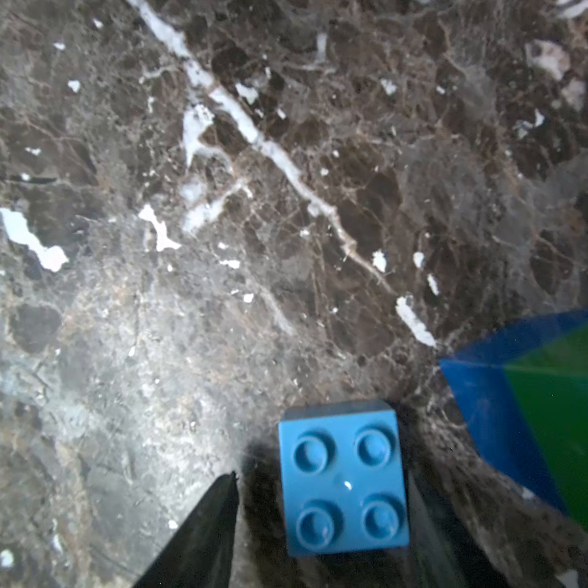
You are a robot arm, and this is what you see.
Looking through the camera, the light blue brick is about 3 inches away.
